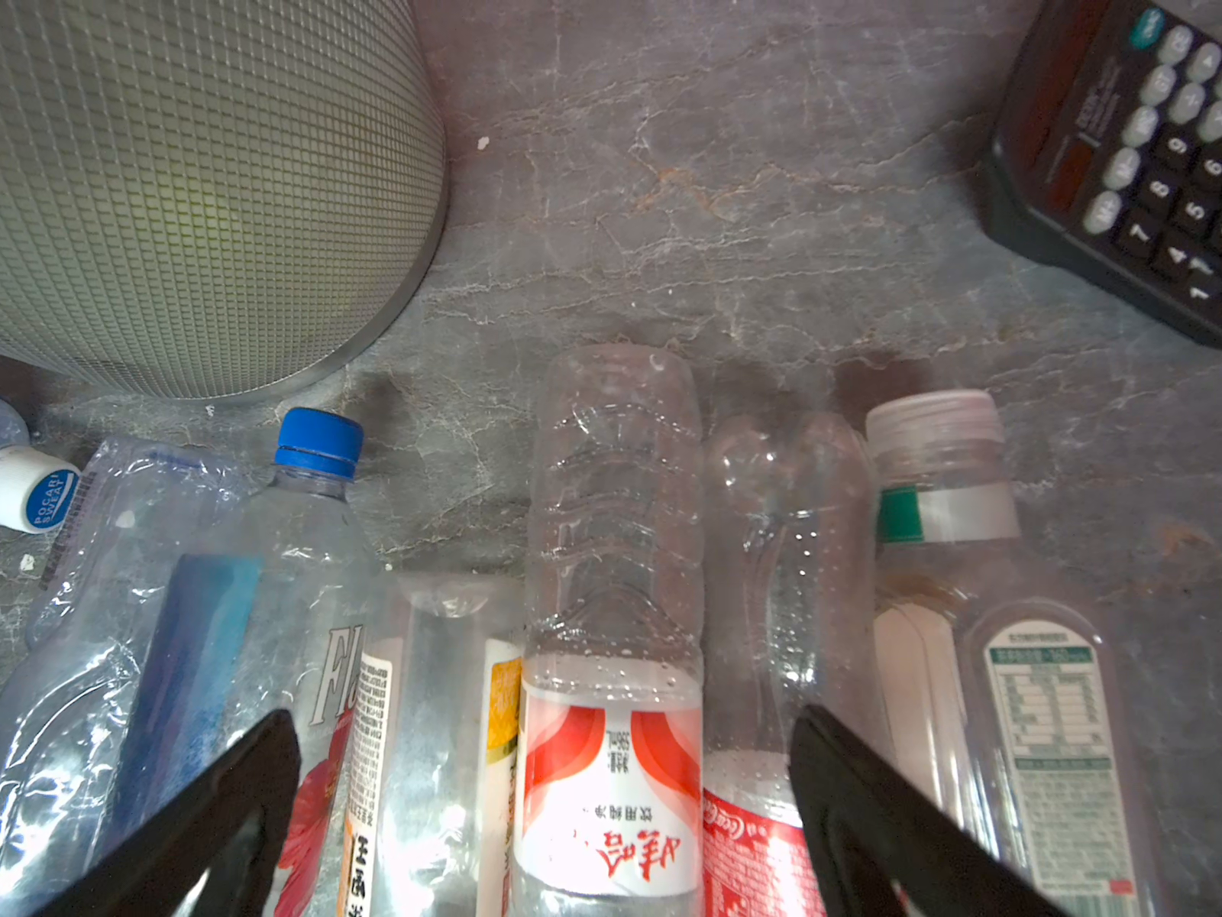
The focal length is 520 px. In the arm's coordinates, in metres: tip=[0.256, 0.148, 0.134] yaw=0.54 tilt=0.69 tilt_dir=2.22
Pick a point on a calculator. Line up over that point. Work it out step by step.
Calculator: pixel (1135, 147)
Going straight down, the gripper lands at: (559, 675)
Gap right in the picture: about 0.244 m
Gap up in the picture: about 0.194 m
Picture right, in the arm's axes = (cos(yaw), sin(yaw)) = (cos(0.54), sin(0.54)) = (0.858, 0.514)
Picture up, in the arm's axes = (-sin(yaw), cos(yaw)) = (-0.514, 0.858)
Move = gap right * picture right + gap up * picture up = 0.244 * (0.858, 0.514) + 0.194 * (-0.514, 0.858) = (0.110, 0.292) m
Goal = tip + move = (0.256, 0.148) + (0.110, 0.292) = (0.366, 0.440) m
Distance to move = sqrt(0.110^2 + 0.292^2) = 0.312 m
Lined up before moving (within 0.02 m)? 0.312 >= 0.02, so no
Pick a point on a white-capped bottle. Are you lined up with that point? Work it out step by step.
White-capped bottle: pixel (997, 666)
Going straight down, the gripper lands at: (559, 675)
Gap right in the picture: about 0.133 m
Gap up in the picture: about 0.004 m
Picture right, in the arm's axes = (cos(yaw), sin(yaw)) = (cos(0.54), sin(0.54)) = (0.858, 0.514)
Picture up, in the arm's axes = (-sin(yaw), cos(yaw)) = (-0.514, 0.858)
Move = gap right * picture right + gap up * picture up = 0.133 * (0.858, 0.514) + 0.004 * (-0.514, 0.858) = (0.112, 0.072) m
Goal = tip + move = (0.256, 0.148) + (0.112, 0.072) = (0.368, 0.220) m
Distance to move = sqrt(0.112^2 + 0.072^2) = 0.133 m
Lined up (within 0.02 m)? 0.133 >= 0.02, so no
